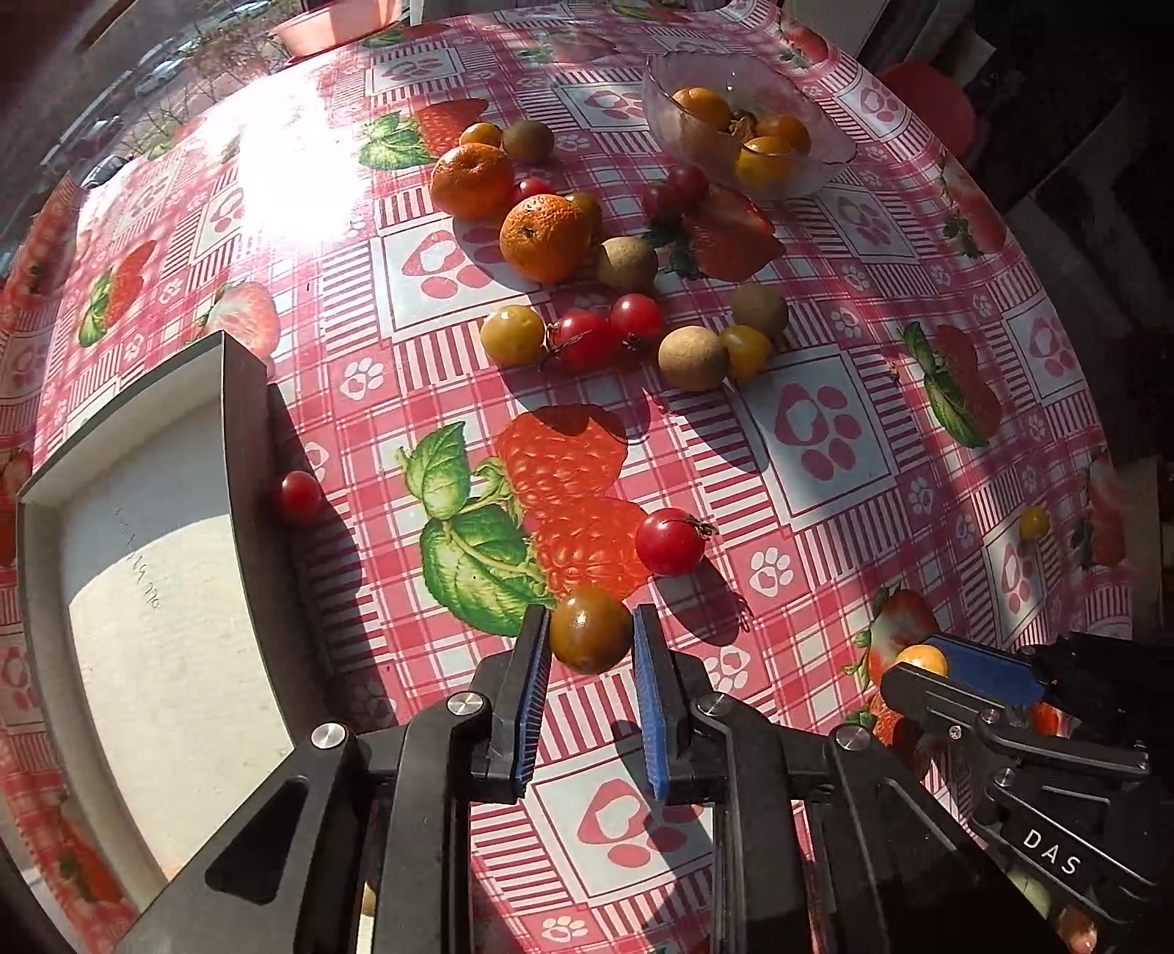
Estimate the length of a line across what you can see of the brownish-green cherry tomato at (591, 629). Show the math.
Physical size ≈ 2.3 cm
Edge pixels: (591, 585), (591, 674)
Size in pixels = 674 - 585 = 89 px
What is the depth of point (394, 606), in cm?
14.2
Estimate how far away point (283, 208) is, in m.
0.168
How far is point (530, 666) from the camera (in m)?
0.090
